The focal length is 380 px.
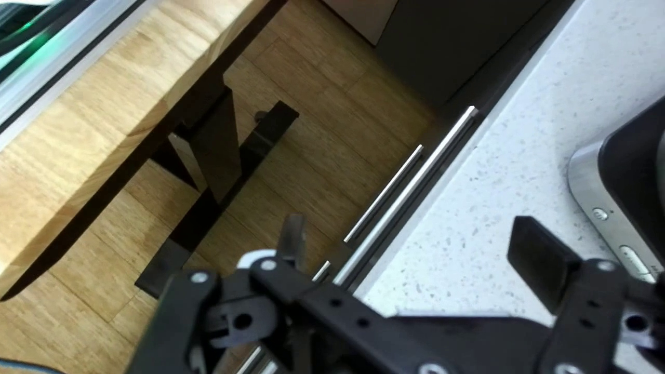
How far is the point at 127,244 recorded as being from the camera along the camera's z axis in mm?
1055

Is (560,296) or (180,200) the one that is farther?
(180,200)

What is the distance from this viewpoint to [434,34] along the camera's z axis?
1.029 metres

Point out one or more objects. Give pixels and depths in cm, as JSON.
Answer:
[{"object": "round button", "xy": [599, 213], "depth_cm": 25.3}, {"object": "oblong button", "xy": [633, 259], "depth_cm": 24.9}]

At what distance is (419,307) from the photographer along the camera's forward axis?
0.233m

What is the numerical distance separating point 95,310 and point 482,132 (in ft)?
3.615

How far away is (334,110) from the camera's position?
4.073 ft

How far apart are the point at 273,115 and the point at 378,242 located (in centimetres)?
86.0

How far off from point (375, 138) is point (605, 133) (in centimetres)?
99.5

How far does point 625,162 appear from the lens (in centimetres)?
24.5

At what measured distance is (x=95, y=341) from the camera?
0.995 meters

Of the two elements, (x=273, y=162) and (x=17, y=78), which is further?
(x=273, y=162)

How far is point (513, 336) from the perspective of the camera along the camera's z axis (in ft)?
0.290

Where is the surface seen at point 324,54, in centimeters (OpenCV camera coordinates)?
(-3.4, -45.1, 127.7)

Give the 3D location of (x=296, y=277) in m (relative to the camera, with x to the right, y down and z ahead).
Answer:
(-0.011, 0.025, 0.108)

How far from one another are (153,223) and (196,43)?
83.3cm

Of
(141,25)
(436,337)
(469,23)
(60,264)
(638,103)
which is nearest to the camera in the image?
(436,337)

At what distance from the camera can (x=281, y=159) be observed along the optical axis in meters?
1.172
